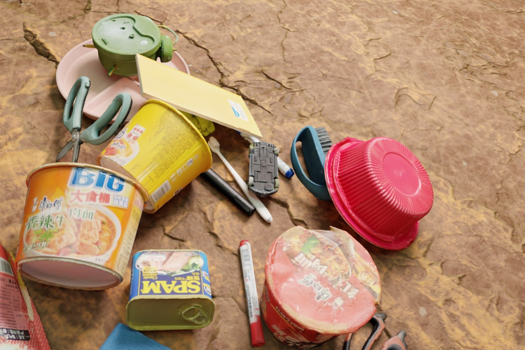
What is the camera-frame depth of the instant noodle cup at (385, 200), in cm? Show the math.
Edges: (381, 136), (382, 248)
True size across the view ≈ 16.9 cm
Size in the image = √((382 - 381)² + (248 - 136)²) = 112 px
Focal length ≈ 450 px
Depth = focal length × true size / size in the image = 450 × 16.9 / 112 = 67.9 cm
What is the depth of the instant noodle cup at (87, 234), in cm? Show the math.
Edges: (21, 225), (138, 225)
True size across the view ≈ 14.2 cm
Size in the image = 138 - 21 = 117 px
Depth = focal length × true size / size in the image = 450 × 14.2 / 117 = 54.6 cm
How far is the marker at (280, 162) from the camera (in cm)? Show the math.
Edges: (239, 131), (290, 178)
True size across the view ≈ 11.7 cm
Size in the image = √((290 - 239)² + (178 - 131)²) = 69 px
Depth = focal length × true size / size in the image = 450 × 11.7 / 69 = 76.3 cm
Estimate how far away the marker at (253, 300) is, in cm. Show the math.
Edges: (244, 240), (258, 346)
True size across the view ≈ 14.3 cm
Size in the image = √((258 - 244)² + (346 - 240)²) = 107 px
Depth = focal length × true size / size in the image = 450 × 14.3 / 107 = 60.1 cm
